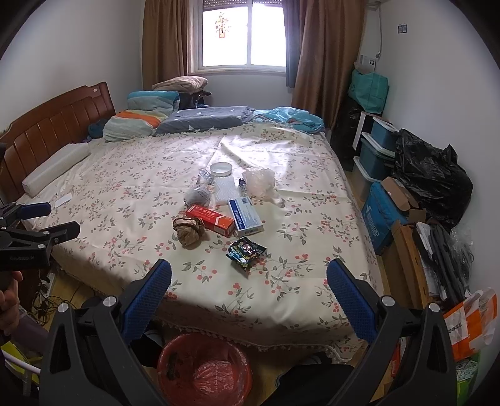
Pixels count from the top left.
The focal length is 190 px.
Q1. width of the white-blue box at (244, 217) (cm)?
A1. Approx. 6.3cm

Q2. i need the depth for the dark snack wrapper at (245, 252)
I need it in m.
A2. Approx. 0.430m

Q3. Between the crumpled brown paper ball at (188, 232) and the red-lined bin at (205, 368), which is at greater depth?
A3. The red-lined bin

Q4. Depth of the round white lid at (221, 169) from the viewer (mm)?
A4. Approx. 736mm

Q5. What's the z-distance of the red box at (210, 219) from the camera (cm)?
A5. Approx. 49.3cm

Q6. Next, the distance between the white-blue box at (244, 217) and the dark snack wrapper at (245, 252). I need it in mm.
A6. Approx. 111mm

